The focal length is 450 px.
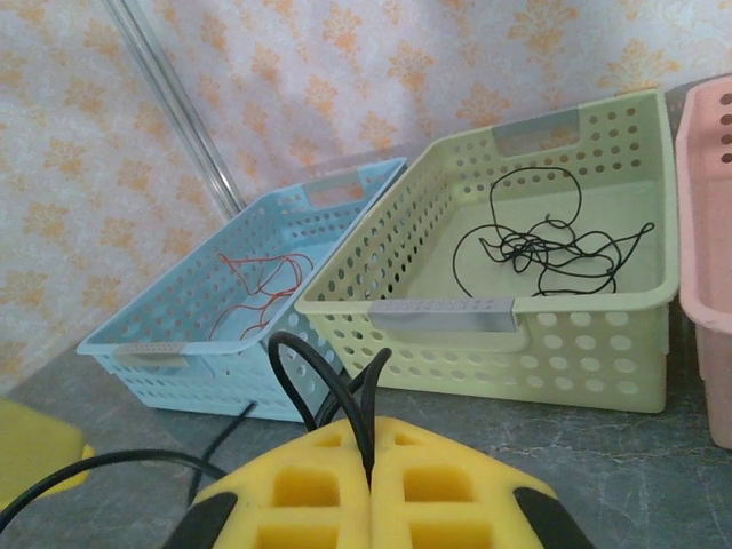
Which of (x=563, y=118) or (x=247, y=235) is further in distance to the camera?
(x=247, y=235)

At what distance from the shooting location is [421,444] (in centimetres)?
7.8

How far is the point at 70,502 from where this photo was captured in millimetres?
334

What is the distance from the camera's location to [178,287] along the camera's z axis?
0.445 meters

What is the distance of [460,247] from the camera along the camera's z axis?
1.409 feet

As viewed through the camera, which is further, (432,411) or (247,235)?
(247,235)

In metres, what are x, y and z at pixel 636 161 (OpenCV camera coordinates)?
(0.239, -0.098, 0.399)

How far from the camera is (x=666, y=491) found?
0.193 metres

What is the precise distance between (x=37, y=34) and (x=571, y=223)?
2.341 feet

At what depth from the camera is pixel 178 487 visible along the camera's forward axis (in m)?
0.304

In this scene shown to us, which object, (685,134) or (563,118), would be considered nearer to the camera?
(685,134)

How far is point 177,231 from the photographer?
75.1 centimetres

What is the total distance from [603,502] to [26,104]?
2.490 ft

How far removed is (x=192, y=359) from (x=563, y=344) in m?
0.222

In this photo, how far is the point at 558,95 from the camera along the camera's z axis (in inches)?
16.58

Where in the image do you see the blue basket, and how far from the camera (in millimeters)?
[195, 378], 318 millimeters

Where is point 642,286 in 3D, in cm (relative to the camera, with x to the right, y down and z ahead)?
(17.9, 1.0, 29.2)

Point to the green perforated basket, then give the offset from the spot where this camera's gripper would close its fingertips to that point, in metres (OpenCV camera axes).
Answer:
(572, 343), offset (0.095, -0.001, 0.118)

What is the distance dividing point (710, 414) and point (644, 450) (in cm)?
3.5
